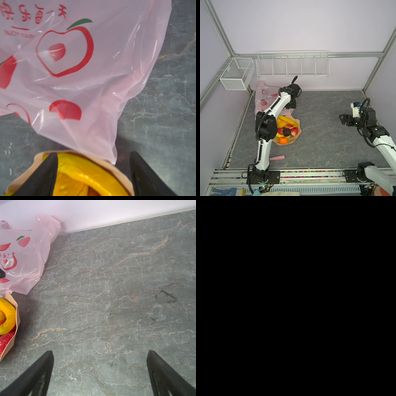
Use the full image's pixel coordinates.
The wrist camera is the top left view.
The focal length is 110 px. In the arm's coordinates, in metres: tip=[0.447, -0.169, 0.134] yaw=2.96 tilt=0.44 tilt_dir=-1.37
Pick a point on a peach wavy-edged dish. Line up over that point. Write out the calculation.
Peach wavy-edged dish: pixel (115, 170)
Spot straight below the gripper: (100, 120)
Error right in the image ~ 0.026 m
Error up in the image ~ -0.052 m
Image right, in the arm's axes = (cos(yaw), sin(yaw)) = (cos(2.96), sin(2.96)) = (-0.984, 0.181)
Image up, in the arm's axes = (-sin(yaw), cos(yaw)) = (-0.181, -0.984)
Move = error right * image right + error up * image up = 0.026 * (-0.984, 0.181) + (-0.052) * (-0.181, -0.984) = (-0.016, 0.056) m
Target = tip + move = (0.447, -0.169) + (-0.016, 0.056) = (0.431, -0.113) m
Length of the move = sqrt((-0.016)**2 + 0.056**2) = 0.058 m
Lined up already (within 0.02 m)? 0.058 >= 0.02, so no
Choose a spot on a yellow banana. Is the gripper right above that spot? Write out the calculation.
Yellow banana: pixel (85, 171)
Spot straight below the gripper: (100, 120)
Error right in the image ~ -0.017 m
Error up in the image ~ -0.055 m
Image right, in the arm's axes = (cos(yaw), sin(yaw)) = (cos(2.96), sin(2.96)) = (-0.984, 0.181)
Image up, in the arm's axes = (-sin(yaw), cos(yaw)) = (-0.181, -0.984)
Move = error right * image right + error up * image up = -0.017 * (-0.984, 0.181) + (-0.055) * (-0.181, -0.984) = (0.027, 0.051) m
Target = tip + move = (0.447, -0.169) + (0.027, 0.051) = (0.474, -0.118) m
Length of the move = sqrt(0.027**2 + 0.051**2) = 0.058 m
Lined up (within 0.02 m)? 0.058 >= 0.02, so no
